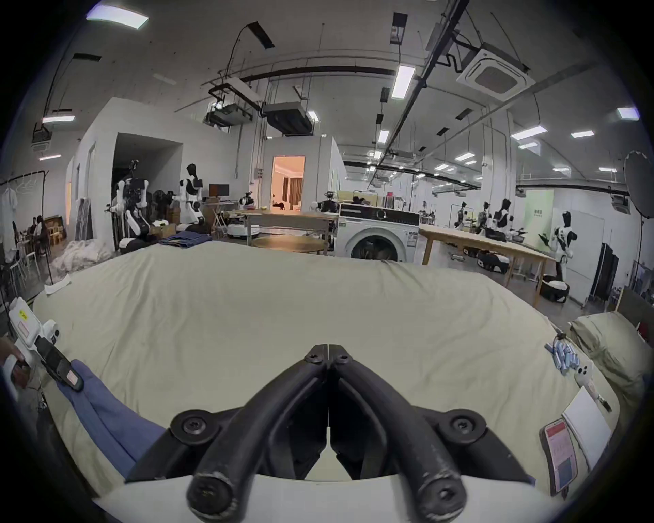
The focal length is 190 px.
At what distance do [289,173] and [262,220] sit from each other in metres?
5.837

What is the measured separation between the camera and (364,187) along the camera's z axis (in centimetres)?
765.0

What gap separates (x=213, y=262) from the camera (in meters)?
0.724

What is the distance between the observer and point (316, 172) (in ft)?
19.185

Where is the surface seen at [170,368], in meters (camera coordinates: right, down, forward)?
(-0.261, 0.179, 0.219)

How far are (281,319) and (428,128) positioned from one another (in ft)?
32.361

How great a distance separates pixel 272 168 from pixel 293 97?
3.252m

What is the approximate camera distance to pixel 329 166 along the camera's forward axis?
5.814 m

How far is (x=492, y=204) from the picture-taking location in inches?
174.01

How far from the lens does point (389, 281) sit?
0.692 m

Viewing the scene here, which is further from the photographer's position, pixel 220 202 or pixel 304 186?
pixel 304 186

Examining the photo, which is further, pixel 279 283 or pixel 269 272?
pixel 269 272

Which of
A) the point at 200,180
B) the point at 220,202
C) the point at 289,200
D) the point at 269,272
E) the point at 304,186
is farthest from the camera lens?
the point at 289,200

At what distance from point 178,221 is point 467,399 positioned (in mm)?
5455

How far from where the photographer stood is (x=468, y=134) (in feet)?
16.857

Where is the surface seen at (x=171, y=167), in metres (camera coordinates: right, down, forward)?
(-3.971, -2.402, 3.513)

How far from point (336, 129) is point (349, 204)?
7.943m

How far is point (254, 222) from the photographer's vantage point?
1625mm

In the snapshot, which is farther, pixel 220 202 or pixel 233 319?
pixel 220 202

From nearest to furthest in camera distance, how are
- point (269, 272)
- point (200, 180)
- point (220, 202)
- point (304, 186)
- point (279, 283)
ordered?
point (279, 283)
point (269, 272)
point (200, 180)
point (220, 202)
point (304, 186)

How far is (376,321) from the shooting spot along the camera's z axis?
0.438m

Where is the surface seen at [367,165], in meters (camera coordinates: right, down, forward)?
(1.688, -3.958, 7.288)

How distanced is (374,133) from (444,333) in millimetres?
8911
